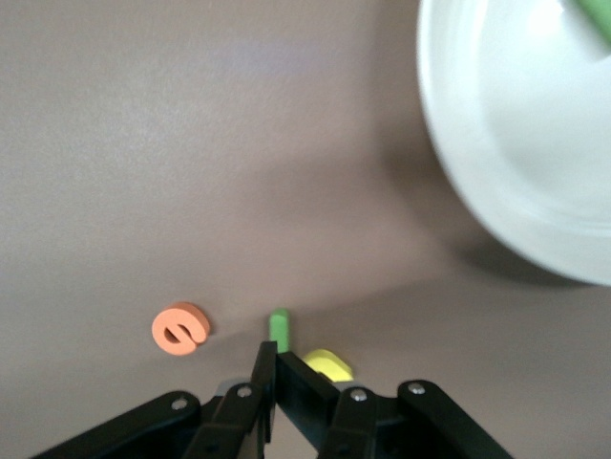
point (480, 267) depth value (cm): 18
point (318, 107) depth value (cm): 16
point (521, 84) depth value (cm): 15
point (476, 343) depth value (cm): 19
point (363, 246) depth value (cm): 18
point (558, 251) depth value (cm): 16
